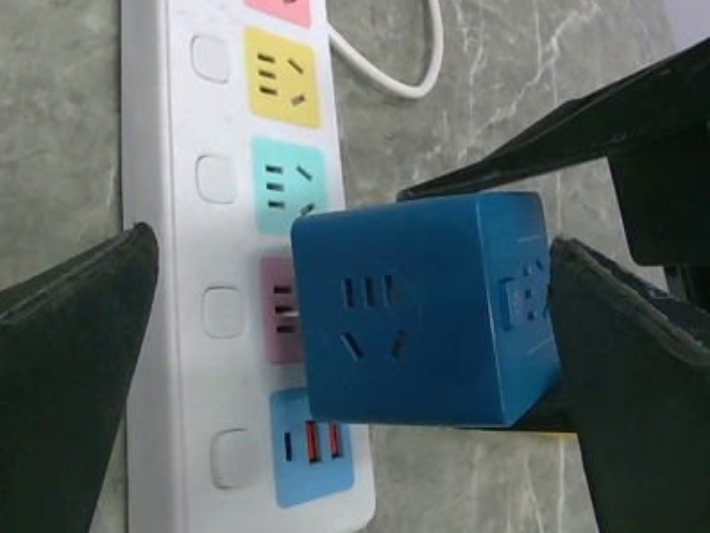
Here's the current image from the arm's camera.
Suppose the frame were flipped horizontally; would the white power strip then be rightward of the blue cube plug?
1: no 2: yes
2
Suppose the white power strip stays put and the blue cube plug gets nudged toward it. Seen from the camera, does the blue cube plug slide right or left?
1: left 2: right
1
